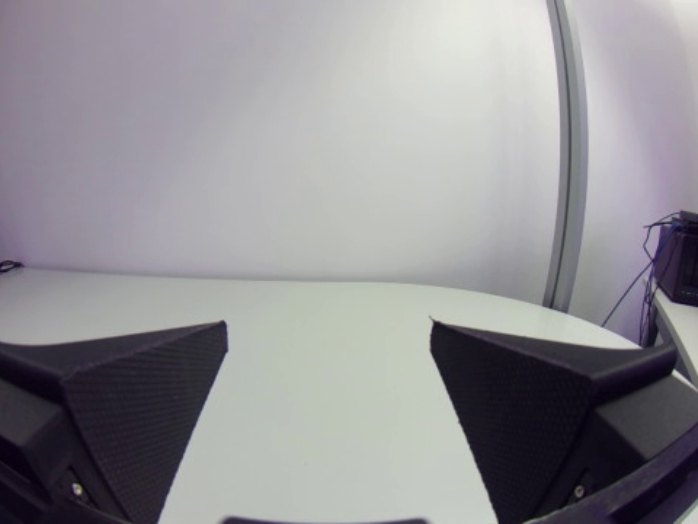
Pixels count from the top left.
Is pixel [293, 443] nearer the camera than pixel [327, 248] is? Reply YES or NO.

YES.

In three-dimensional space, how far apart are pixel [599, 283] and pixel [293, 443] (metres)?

1.129

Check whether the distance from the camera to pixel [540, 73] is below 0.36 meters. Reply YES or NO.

NO.

